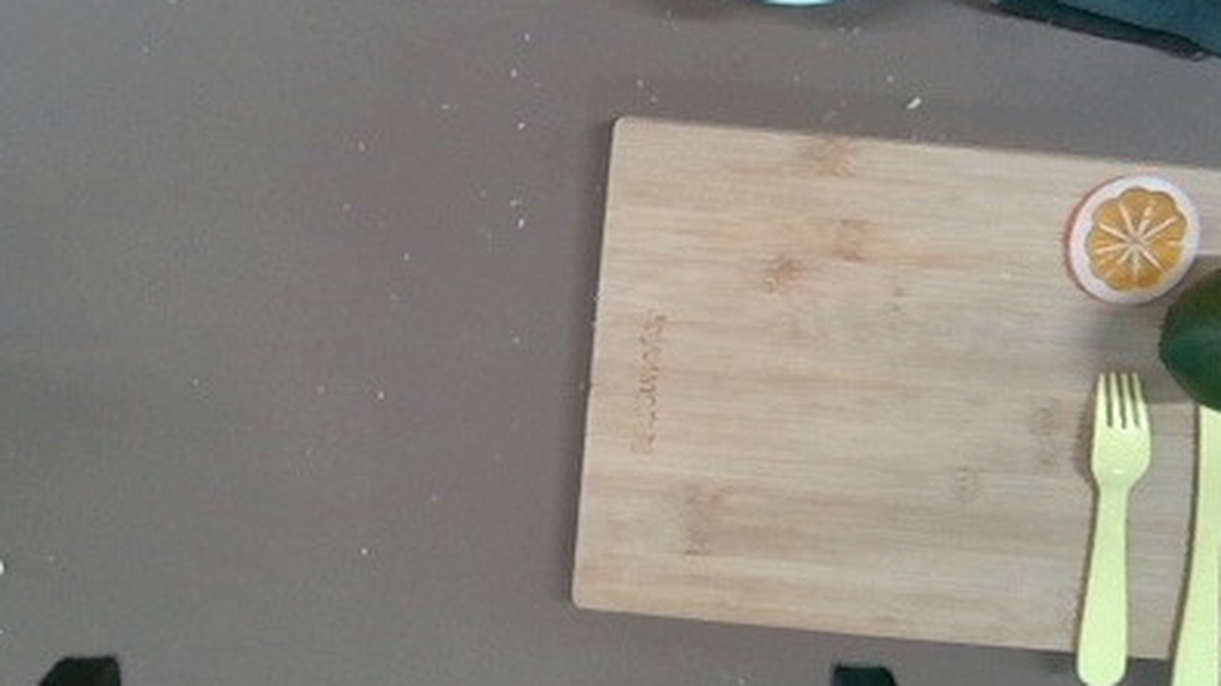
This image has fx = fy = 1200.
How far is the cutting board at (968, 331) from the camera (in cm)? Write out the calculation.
Physical size ≈ 23.6 cm
Endpoints: (942, 639), (985, 149)
Size in the image = sqrt((985 - 942)^2 + (639 - 149)^2) = 492 px
Depth = focal length * physical size / size in the image = 1200 * 23.6 / 492 = 57.6 cm
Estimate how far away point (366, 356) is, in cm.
56.9
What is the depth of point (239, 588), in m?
0.599
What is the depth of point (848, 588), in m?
0.569
